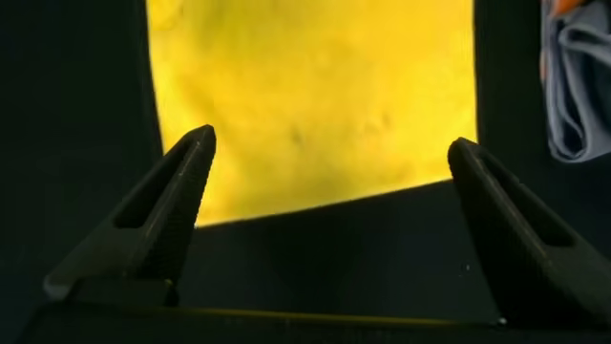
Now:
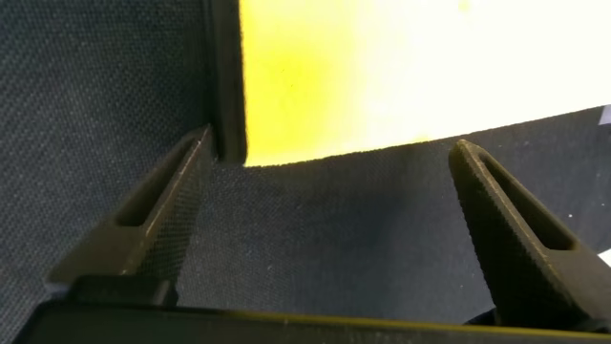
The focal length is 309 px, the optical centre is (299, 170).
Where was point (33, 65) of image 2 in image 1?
[66, 186]
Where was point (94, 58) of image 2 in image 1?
[91, 181]
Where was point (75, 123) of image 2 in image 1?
[81, 210]
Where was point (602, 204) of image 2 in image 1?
hidden
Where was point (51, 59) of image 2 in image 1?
[73, 183]
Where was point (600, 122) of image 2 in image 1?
hidden
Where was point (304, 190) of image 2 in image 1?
[208, 245]
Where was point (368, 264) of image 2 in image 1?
[269, 300]
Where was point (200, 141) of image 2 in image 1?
on the gripper
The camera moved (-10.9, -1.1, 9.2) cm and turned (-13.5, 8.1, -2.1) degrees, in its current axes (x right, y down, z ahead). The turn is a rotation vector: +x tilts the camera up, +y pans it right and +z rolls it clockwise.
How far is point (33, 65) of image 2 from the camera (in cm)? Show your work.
Match in image 1: (66, 186)
Lens distortion: small
Corrected for the turn = (66, 186) rotated by (13.5, -8.1, 2.1) degrees = (-16, 99)
Parallax in x = -16 − 33 = -49 px
Pixels from centre = -16 − 299 = -315 px
Depth = (focal length × move right − pixels from centre × move ahead) ÷ parallax = (309 × (-10.9) − (-315) × 9.2) ÷ (-49) = (-3368.1 − (-2898)) ÷ (-49) = -470.1 ÷ (-49) = 9.6 cm
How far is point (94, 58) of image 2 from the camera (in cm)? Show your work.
Match in image 1: (91, 181)
Lens distortion: small
Corrected for the turn = (91, 181) rotated by (13.5, -8.1, 2.1) degrees = (15, 94)
Parallax in x = 15 − 94 = -79 px
Pixels from centre = 15 − 299 = -284 px
Depth = (focal length × move right − pixels from centre × move ahead) ÷ parallax = (309 × (-10.9) − (-284) × 9.2) ÷ (-79) = (-3368.1 − (-2612.8)) ÷ (-79) = -755.3 ÷ (-79) = 9.6 cm
